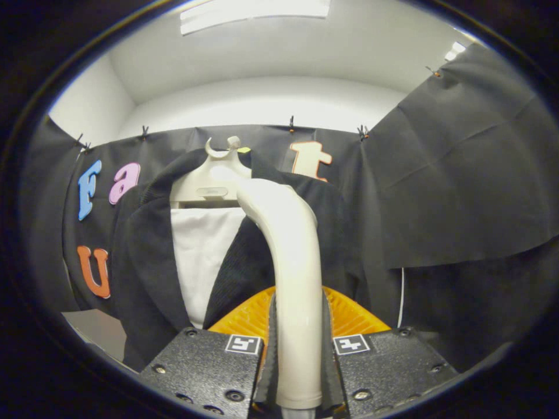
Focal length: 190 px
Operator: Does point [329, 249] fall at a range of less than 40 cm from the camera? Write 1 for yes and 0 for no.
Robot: 1
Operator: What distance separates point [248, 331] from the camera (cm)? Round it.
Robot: 8
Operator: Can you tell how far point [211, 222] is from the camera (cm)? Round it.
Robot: 23
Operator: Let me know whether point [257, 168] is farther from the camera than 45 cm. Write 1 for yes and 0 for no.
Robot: 0
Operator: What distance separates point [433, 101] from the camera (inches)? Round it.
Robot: 14
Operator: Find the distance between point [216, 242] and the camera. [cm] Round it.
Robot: 22
